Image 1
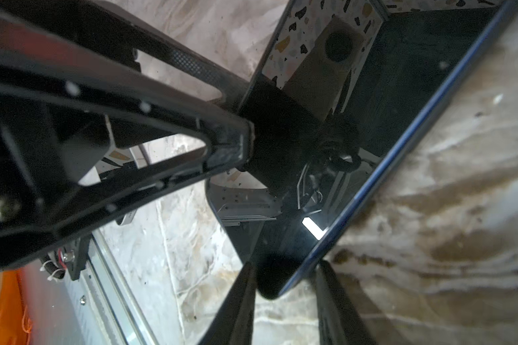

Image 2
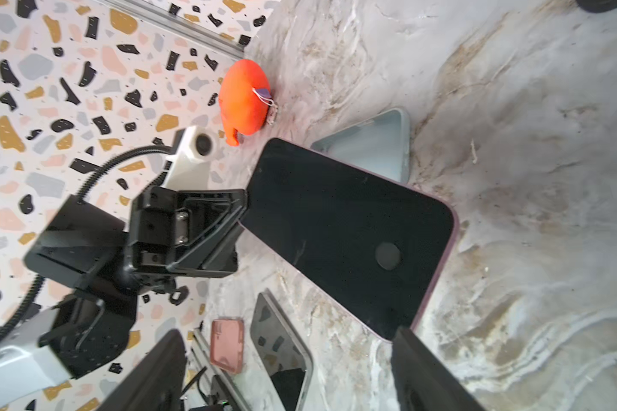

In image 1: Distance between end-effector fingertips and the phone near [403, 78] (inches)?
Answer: About 3.4 in.
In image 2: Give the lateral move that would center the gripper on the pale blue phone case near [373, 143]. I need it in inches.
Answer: For the pale blue phone case near [373, 143]: 3.5 in right.
